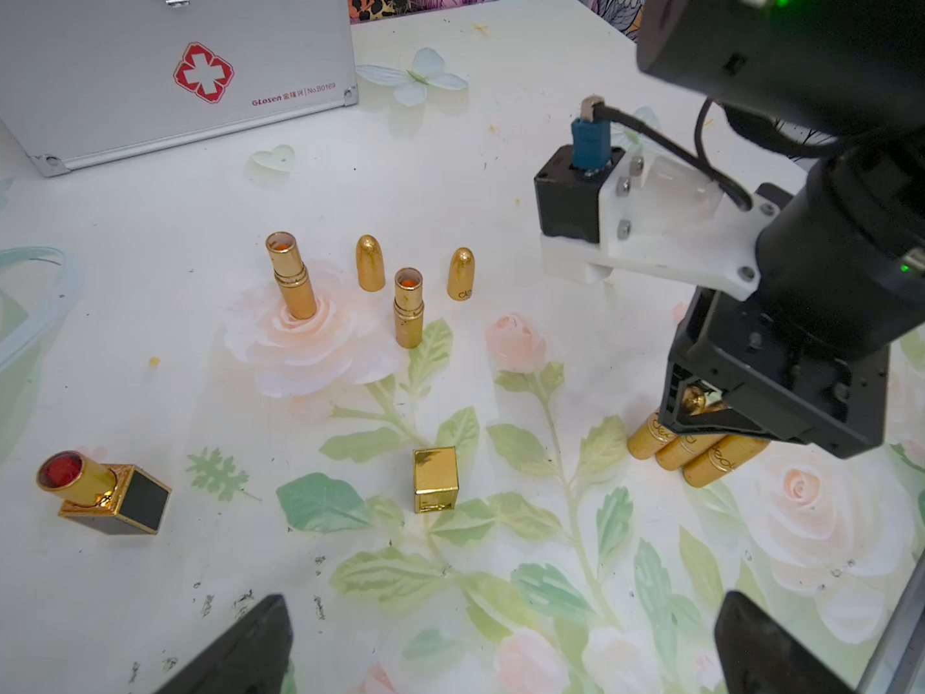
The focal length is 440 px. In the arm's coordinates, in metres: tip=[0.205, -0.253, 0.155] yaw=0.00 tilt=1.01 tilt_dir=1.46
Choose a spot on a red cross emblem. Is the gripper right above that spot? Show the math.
Red cross emblem: at (206, 73)
Going straight down, the gripper lands at: (460, 636)
Offset right in the image: about -0.217 m
Offset up in the image: about 0.356 m
Image right, in the arm's axes = (cos(yaw), sin(yaw)) = (cos(0.00), sin(0.00)) = (1.000, 0.000)
Image up, in the arm's axes = (-sin(yaw), cos(yaw)) = (0.000, 1.000)
Move = offset right * image right + offset up * image up = -0.217 * (1.000, 0.000) + 0.356 * (0.000, 1.000) = (-0.217, 0.356) m
New position = tip + move = (0.205, -0.253) + (-0.217, 0.356) = (-0.012, 0.103) m
Distance to move = sqrt((-0.217)^2 + 0.356^2) = 0.417 m
Lined up (within 0.02 m)? 0.417 >= 0.02, so no
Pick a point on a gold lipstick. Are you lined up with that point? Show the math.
Gold lipstick: at (283, 246)
Going straight down, the gripper lands at: (460, 636)
Offset right in the image: about -0.119 m
Offset up in the image: about 0.192 m
Image right, in the arm's axes = (cos(yaw), sin(yaw)) = (cos(0.00), sin(0.00)) = (1.000, 0.000)
Image up, in the arm's axes = (-sin(yaw), cos(yaw)) = (0.000, 1.000)
Move = offset right * image right + offset up * image up = -0.119 * (1.000, 0.000) + 0.192 * (0.000, 1.000) = (-0.119, 0.192) m
New position = tip + move = (0.205, -0.253) + (-0.119, 0.192) = (0.086, -0.061) m
Distance to move = sqrt((-0.119)^2 + 0.192^2) = 0.226 m
Lined up (within 0.02 m)? 0.226 >= 0.02, so no
